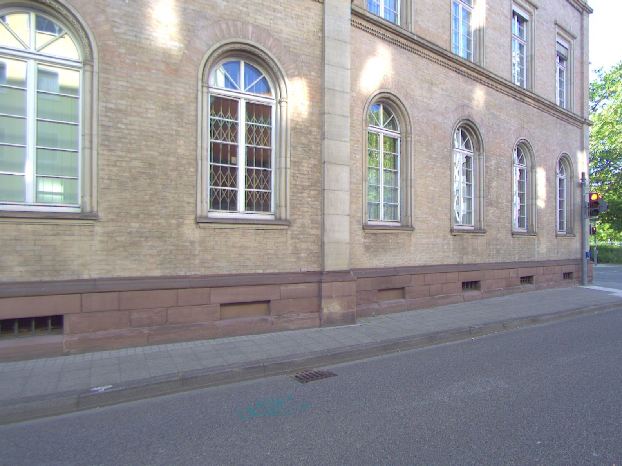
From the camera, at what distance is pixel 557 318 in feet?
26.4

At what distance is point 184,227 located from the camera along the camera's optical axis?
19.6ft

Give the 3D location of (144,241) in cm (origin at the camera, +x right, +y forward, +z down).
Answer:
(-241, 568, 13)

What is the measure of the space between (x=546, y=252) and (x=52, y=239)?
13.6 metres

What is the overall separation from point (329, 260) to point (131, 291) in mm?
3240

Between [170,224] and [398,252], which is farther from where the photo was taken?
[398,252]

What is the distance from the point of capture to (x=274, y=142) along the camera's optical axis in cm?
675

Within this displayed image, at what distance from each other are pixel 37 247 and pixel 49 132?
173 cm

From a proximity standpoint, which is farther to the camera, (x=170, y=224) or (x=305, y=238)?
(x=305, y=238)

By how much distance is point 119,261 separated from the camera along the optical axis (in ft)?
18.1

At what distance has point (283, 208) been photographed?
21.8 ft

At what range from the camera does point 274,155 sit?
6709mm

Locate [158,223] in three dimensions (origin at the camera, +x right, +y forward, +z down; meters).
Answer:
(-2.24, 5.79, -0.14)

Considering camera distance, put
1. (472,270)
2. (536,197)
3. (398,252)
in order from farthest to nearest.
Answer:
(536,197) → (472,270) → (398,252)

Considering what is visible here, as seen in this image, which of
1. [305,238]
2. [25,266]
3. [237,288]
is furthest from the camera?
[305,238]

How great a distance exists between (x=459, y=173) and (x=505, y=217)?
202cm

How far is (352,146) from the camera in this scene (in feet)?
25.5

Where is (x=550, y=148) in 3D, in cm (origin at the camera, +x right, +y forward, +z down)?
(821, 1296, -277)

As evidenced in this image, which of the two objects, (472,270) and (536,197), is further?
(536,197)

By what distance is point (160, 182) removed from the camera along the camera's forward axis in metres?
5.81

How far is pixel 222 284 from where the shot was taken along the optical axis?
6086mm

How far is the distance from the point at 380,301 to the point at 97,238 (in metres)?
5.29

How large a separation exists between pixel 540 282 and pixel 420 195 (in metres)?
6.27
